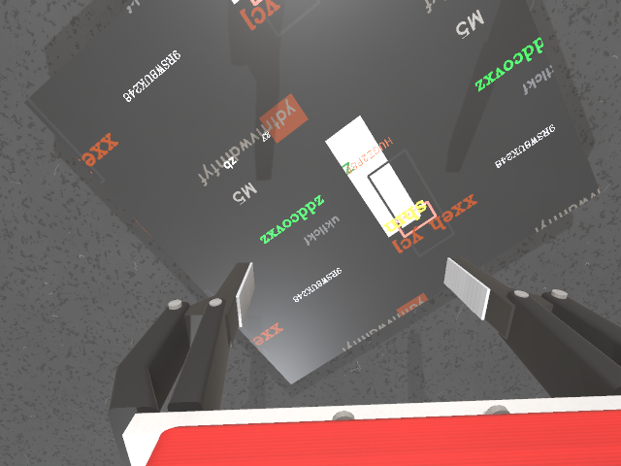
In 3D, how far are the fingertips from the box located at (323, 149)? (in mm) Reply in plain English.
The gap between the jaw tips and the box is about 75 mm.
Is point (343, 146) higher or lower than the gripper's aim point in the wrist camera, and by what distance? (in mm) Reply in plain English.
The up/down offset of point (343, 146) from the tool axis, in the gripper's own frame, is 65 mm up.
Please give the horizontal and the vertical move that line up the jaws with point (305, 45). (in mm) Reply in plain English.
Pointing the fingers straight at point (305, 45) calls for a shift of 23 mm to the left and 117 mm up.
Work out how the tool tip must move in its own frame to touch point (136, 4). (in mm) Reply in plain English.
My fingers reach point (136, 4) once I move 110 mm to the left, 135 mm up and 39 mm forward.
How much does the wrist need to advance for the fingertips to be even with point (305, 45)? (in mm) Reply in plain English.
The approach-axis offset between the TCP and point (305, 45) is 40 mm.
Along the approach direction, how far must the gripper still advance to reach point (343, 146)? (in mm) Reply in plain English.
Measured along the approach axis, the fingertips are short of point (343, 146) by 39 mm.
